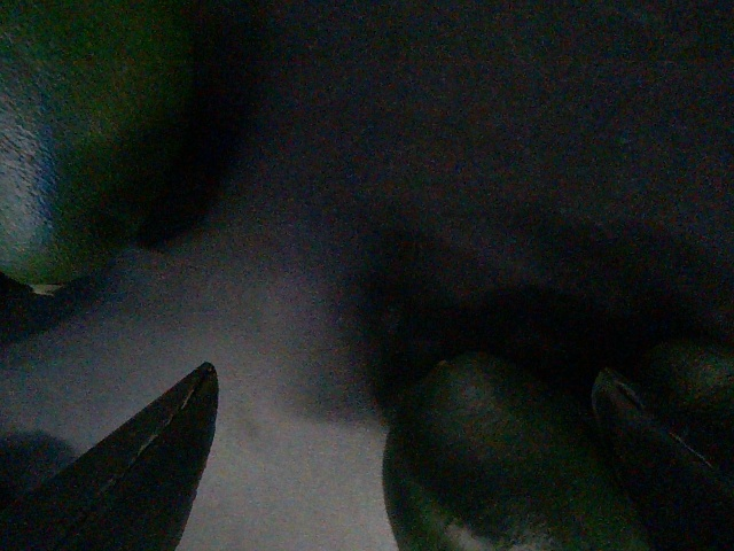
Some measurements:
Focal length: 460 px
1. Is it the case that the surface at <306, 44> lies farther from the camera than the avocado at <506, 459>? Reply YES or NO.
YES.
2. What is the depth value of the surface at <672, 201>?
5.2 inches.
3. Compare the depth of the surface at <642, 501> and the surface at <240, 268>; which is closer to the camera?
The surface at <642, 501>.
4. How far away from the viewer does the surface at <486, 69> sit?
5.3 inches.
